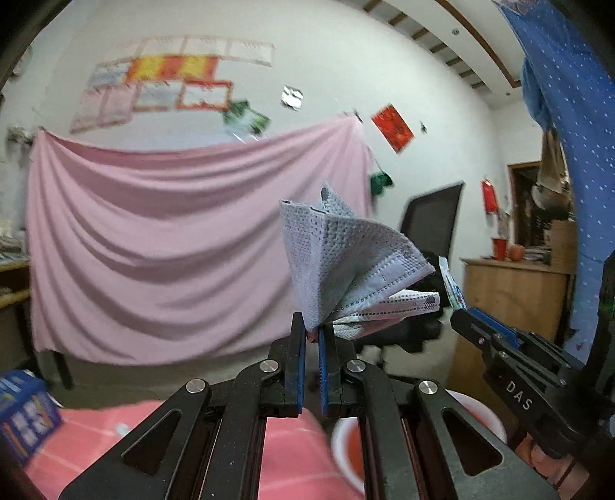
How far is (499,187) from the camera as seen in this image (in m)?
2.194

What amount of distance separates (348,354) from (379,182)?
3.986ft

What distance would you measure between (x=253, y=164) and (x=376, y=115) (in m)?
0.923

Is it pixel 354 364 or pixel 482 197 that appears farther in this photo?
pixel 482 197

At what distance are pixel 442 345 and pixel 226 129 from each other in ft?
6.180

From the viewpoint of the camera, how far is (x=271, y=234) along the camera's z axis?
41.35 inches

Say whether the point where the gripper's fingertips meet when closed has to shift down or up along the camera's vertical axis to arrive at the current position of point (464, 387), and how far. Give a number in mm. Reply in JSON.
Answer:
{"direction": "down", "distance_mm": 431}

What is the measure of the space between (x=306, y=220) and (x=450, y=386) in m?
0.952

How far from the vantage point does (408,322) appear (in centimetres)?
60.4

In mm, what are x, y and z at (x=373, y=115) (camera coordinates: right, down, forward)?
(431, -949, 1294)

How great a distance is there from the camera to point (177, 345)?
0.859 m

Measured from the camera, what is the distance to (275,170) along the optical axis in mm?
1037

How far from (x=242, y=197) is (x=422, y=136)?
1.445 meters

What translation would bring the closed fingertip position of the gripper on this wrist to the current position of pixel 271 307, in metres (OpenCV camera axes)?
(-0.165, 0.182, 0.925)

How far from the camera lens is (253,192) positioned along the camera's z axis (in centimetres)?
100.6

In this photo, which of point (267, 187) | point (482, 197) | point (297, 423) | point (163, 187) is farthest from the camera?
point (482, 197)

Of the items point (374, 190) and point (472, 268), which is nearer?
point (472, 268)

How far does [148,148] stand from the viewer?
0.802m

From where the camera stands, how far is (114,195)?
2.342 ft

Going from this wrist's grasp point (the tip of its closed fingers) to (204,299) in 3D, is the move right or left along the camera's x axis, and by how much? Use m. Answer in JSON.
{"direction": "left", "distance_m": 0.438}

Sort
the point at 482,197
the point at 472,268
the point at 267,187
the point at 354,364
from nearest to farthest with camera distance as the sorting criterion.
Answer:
the point at 354,364
the point at 472,268
the point at 267,187
the point at 482,197

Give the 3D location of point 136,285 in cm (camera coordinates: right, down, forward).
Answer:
(-70.6, 10.5, 78.0)

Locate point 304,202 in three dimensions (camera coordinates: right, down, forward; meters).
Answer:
(-0.018, -0.275, 1.100)

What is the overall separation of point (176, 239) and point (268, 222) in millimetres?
410

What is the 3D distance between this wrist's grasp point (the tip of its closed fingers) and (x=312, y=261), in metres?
0.057

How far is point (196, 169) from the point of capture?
0.872 m
